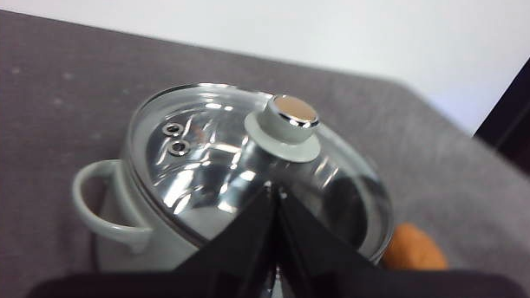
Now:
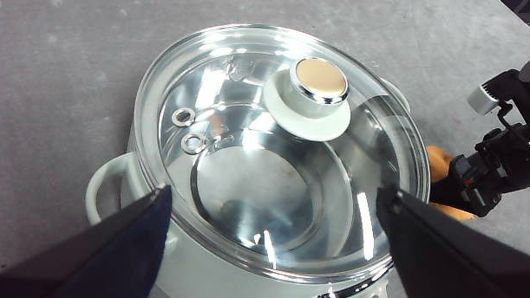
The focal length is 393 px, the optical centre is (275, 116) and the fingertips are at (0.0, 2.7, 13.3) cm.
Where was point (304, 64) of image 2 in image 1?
[281, 99]
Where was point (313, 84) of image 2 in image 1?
[289, 112]
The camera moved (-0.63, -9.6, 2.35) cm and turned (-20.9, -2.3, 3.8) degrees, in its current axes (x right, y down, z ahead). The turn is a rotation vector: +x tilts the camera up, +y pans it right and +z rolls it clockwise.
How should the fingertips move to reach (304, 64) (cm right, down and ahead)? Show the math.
In image 1: (281, 99)
Lens distortion: small
With the camera's turn undone = (281, 99) rotated by (20.9, 2.3, -3.8) degrees = (292, -55)
Disparity in y = -55 − 64 = -119 px
Pixels from centre = -55 − 116 = -171 px
Depth = (focal length × move down − pixels from centre × move ahead) / disparity = (393 × (-9.6) − (-171) × 2.35) / (-119) = (-3772.8 − (-401.85)) / (-119) = -3370.95 / (-119) = 28.3 cm
Right of the camera = (x − centre x) × depth / focal length = (304 − 275) × 28.3 / 393 = 2.1 cm
Down from the camera = (y − centre y) × depth / focal length = (64 − 116) × 28.3 / 393 = -3.7 cm
Offset = (right, down, depth) − fingertips = (2.1, -3.7, 28.3) − (0.0, 2.7, 13.3) = (2.1, -6.4, 15.0) cm
If I closed now, would that point be between the fingertips? no
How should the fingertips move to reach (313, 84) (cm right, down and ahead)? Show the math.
In image 1: (289, 112)
Lens distortion: small
With the camera's turn undone = (289, 112) rotated by (20.9, 2.3, -3.8) degrees = (301, -40)
Disparity in y = -40 − 84 = -124 px
Pixels from centre = -40 − 116 = -156 px
Depth = (focal length × move down − pixels from centre × move ahead) / disparity = (393 × (-9.6) − (-156) × 2.35) / (-124) = (-3772.8 − (-366.6)) / (-124) = -3406.2 / (-124) = 27.5 cm
Right of the camera = (x − centre x) × depth / focal length = (313 − 275) × 27.5 / 393 = 2.7 cm
Down from the camera = (y − centre y) × depth / focal length = (84 − 116) × 27.5 / 393 = -2.2 cm
Offset = (right, down, depth) − fingertips = (2.7, -2.2, 27.5) − (0.0, 2.7, 13.3) = (2.7, -4.9, 14.2) cm
If I closed now, would that point be between the fingertips? no
